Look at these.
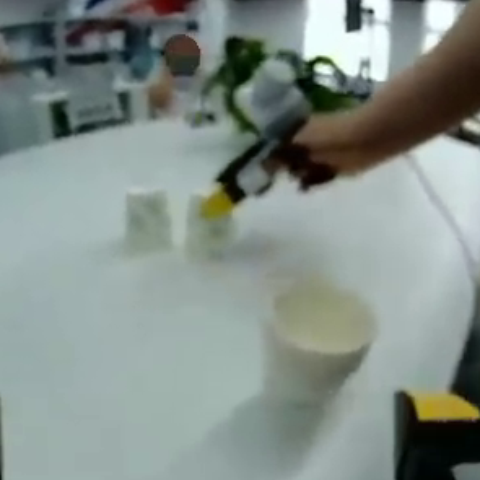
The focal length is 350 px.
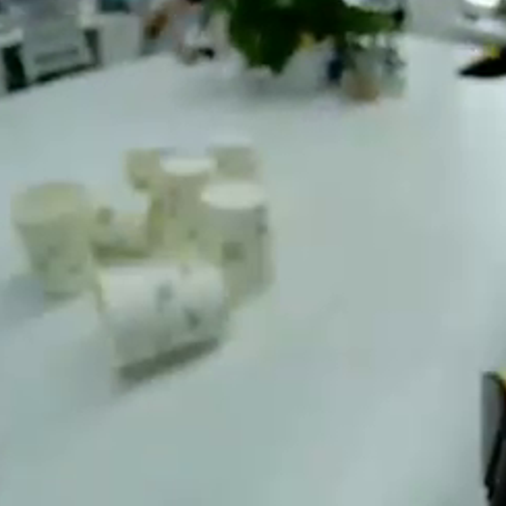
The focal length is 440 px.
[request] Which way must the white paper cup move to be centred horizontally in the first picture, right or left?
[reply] right
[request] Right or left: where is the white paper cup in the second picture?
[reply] left
